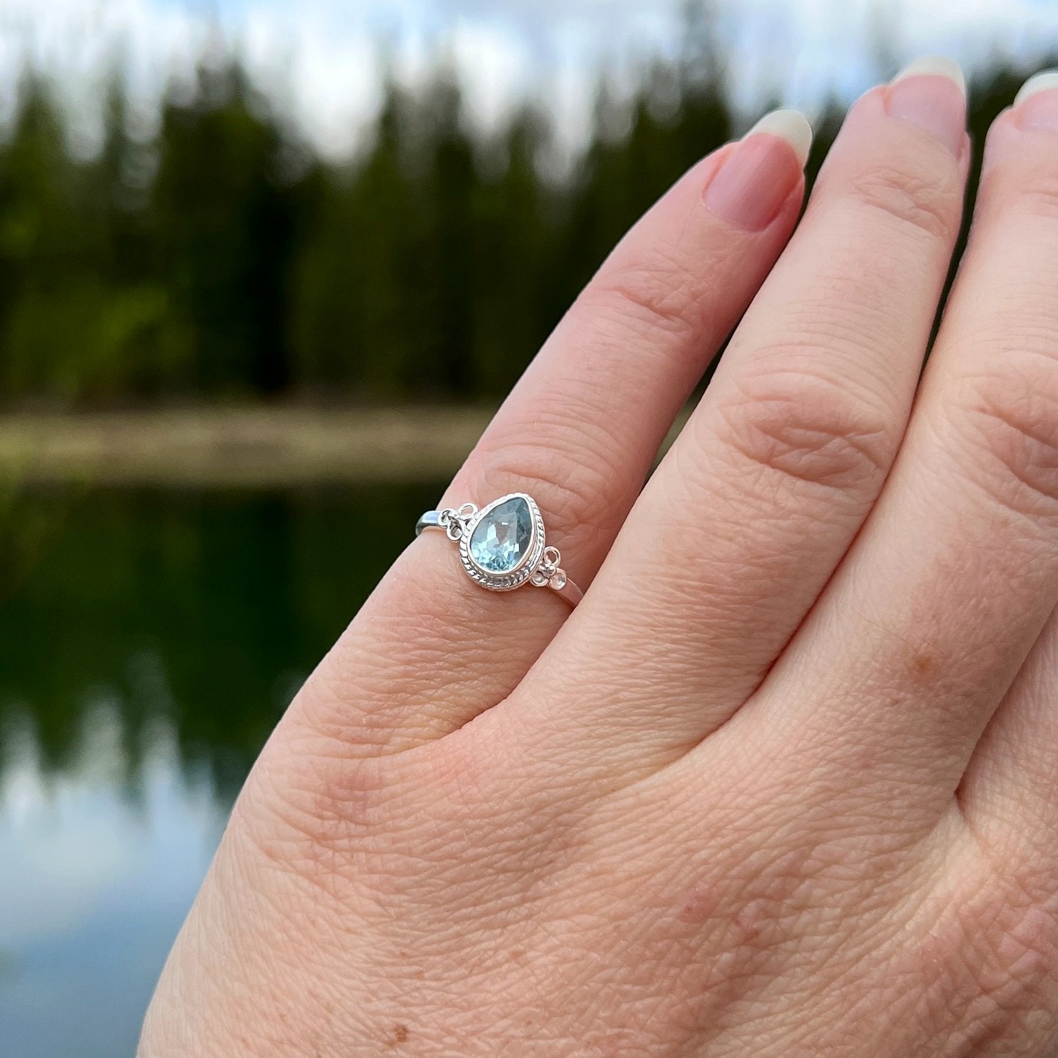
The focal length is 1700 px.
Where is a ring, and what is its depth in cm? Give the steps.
Location: (504, 545)
Edge pixels: (428, 511), (582, 591)
Size in pixels = √((582 − 428)² + (591 − 511)²) = 174 px
Physical size ≈ 1.8 cm
Distance from the camera = focal length × physical size ÷ size in pixels = 1700 × 1.8 ÷ 174 = 17.6 cm
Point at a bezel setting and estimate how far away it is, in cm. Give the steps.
Location: (522, 562)
Edge pixels: (482, 586), (533, 499)
Size in pixels = √((533 − 482)² + (586 − 499)²) = 101 px
Physical size ≈ 1.0 cm
Distance from the camera = focal length × physical size ÷ size in pixels = 1700 × 1.0 ÷ 101 = 16.8 cm
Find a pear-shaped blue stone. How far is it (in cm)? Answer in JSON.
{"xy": [502, 536], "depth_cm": 17.3}
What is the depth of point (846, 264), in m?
0.169
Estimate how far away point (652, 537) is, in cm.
16.5
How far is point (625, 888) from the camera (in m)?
0.159
